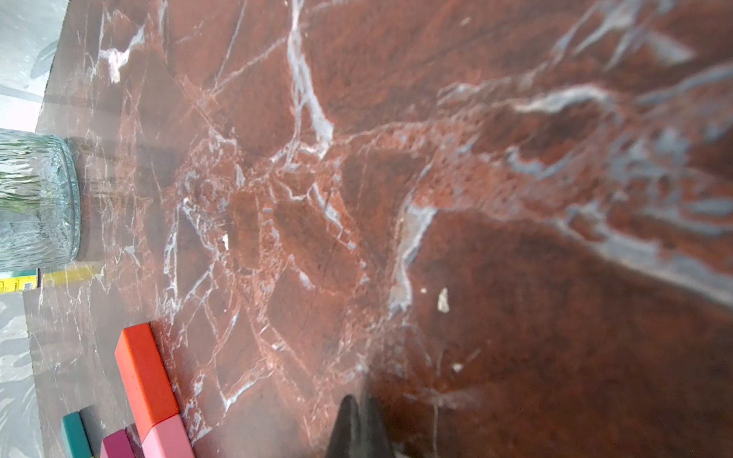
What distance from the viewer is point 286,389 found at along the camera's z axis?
12.2 centimetres

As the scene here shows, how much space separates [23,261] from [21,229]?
3.4cm

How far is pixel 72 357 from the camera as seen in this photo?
14.00 inches

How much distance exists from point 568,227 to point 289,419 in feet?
0.379

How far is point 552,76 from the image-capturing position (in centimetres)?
6.4

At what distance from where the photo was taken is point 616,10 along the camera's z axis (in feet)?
0.191

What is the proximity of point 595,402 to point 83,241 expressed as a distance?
38.4 cm

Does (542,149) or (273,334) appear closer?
(542,149)

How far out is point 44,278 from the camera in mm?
429

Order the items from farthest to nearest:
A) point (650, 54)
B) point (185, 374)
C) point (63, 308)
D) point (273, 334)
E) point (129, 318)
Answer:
point (63, 308) > point (129, 318) > point (185, 374) > point (273, 334) > point (650, 54)

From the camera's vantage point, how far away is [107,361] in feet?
0.876

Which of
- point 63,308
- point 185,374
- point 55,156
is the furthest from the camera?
point 63,308

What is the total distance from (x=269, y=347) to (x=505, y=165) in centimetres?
10.7

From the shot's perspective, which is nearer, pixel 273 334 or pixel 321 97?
pixel 321 97

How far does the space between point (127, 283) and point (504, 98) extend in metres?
0.263

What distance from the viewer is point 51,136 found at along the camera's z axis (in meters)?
0.290

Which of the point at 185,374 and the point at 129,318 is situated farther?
the point at 129,318

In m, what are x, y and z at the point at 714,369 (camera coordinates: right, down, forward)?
(0.058, 0.022, 0.054)

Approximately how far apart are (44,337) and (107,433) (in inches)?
12.36

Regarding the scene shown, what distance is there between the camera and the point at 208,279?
0.152 m

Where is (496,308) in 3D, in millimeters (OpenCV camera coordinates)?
(30, 17, 74)

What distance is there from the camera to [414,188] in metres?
0.084

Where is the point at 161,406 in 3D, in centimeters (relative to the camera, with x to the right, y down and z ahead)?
(-12.0, 9.7, 17.8)
